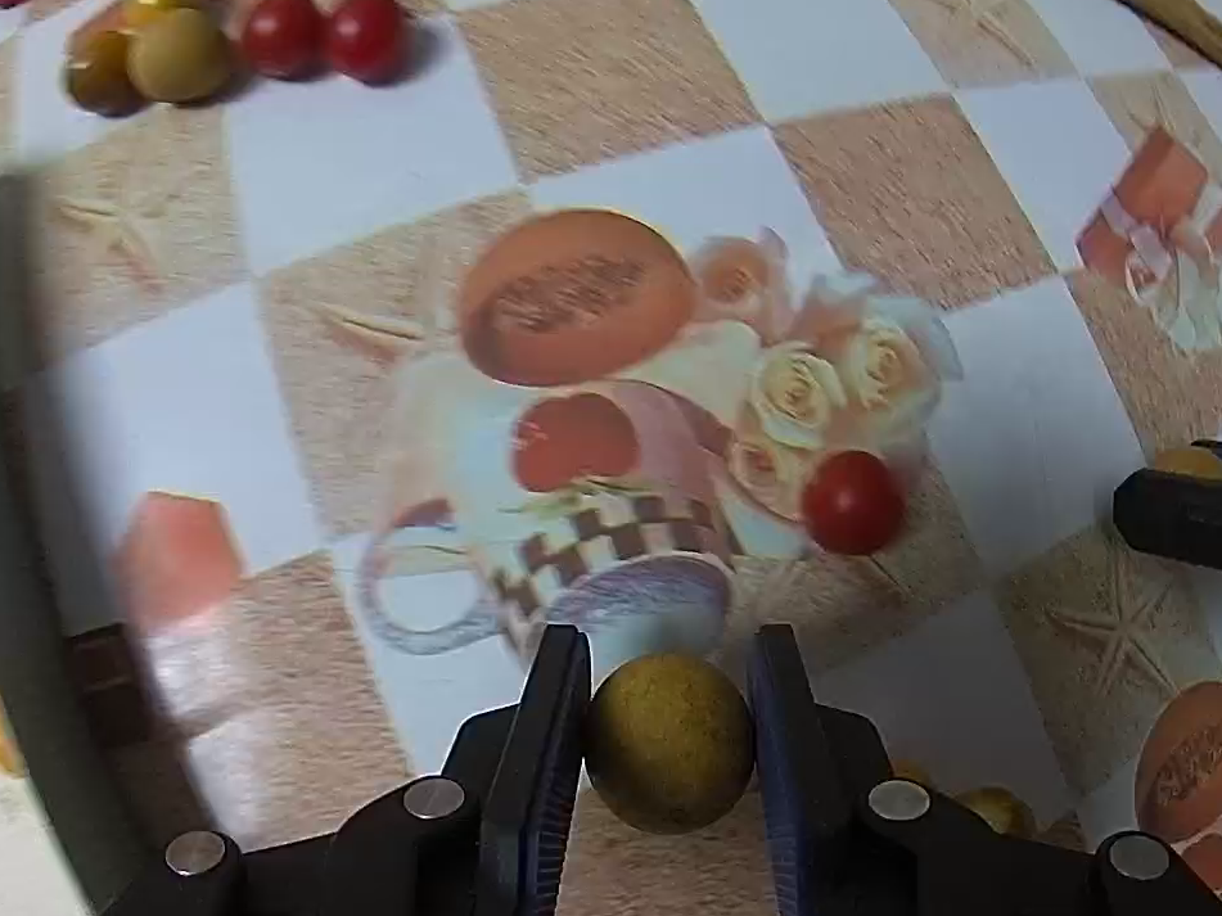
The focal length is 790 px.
- If this picture were rotated 180 degrees, would the brown round fruit near 180,57 end up to the right or left of the red cherry tomato near 851,502?
- right
- Facing the camera, which way do I nudge the brown round fruit near 180,57 so it gets nearer the red cherry tomato near 851,502, my left or right?
- left
